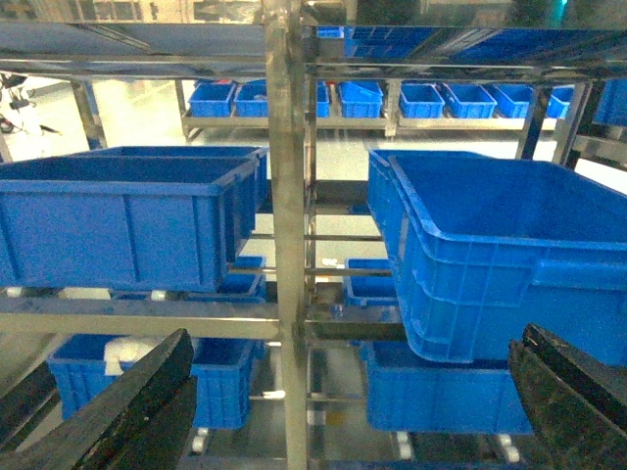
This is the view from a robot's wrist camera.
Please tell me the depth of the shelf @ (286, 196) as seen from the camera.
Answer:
Around 473 millimetres.
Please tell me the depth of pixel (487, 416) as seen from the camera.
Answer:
Around 857 millimetres.
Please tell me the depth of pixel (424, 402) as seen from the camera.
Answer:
Around 848 millimetres.
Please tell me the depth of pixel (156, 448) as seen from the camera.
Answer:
Around 82 millimetres.
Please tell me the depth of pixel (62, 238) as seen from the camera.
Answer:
Around 597 millimetres.
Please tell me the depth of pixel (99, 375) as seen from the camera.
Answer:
Around 837 millimetres.
